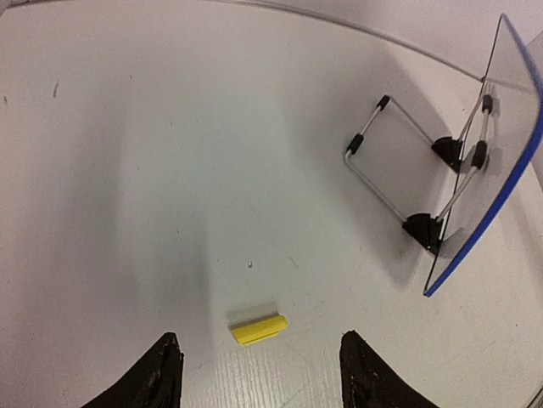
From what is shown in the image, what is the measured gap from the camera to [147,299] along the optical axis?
0.193m

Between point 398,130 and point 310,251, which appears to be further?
point 398,130

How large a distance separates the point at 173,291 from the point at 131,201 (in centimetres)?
7.9

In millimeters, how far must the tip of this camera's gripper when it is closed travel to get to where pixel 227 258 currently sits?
133

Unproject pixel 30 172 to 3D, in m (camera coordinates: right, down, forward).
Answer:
(-0.204, -0.022, 0.195)

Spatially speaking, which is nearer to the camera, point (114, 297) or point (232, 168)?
point (114, 297)

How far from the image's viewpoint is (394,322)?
244mm

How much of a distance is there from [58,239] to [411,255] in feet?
1.098

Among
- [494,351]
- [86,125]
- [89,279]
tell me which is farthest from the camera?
[494,351]

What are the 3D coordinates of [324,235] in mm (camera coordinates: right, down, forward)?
(55, 34, 257)

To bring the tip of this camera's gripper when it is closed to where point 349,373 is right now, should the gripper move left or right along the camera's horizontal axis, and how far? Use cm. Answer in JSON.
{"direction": "right", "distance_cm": 2.8}

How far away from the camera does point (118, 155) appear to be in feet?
0.745

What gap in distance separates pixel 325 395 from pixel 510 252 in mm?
392

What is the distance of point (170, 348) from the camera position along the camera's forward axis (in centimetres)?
8.1

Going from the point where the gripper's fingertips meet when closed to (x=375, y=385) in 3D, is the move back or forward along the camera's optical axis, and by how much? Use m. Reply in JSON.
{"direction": "back", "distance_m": 0.033}

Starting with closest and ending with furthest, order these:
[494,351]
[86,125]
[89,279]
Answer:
[89,279]
[86,125]
[494,351]

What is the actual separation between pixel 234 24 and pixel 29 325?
40.4 centimetres

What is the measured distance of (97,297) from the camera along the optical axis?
0.181m

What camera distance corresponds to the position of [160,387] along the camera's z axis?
0.232 ft

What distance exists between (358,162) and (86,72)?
31.2 cm

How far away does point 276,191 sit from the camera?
25.9 cm

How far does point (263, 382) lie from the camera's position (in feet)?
0.631

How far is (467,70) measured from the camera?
0.593 meters

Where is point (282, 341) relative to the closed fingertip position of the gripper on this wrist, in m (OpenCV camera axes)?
(0.014, 0.061, 0.116)

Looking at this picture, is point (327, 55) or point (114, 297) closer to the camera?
point (114, 297)

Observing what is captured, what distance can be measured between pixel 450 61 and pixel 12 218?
0.863 m

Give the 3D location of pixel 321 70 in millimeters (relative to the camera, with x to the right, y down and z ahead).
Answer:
(76, -167, 349)
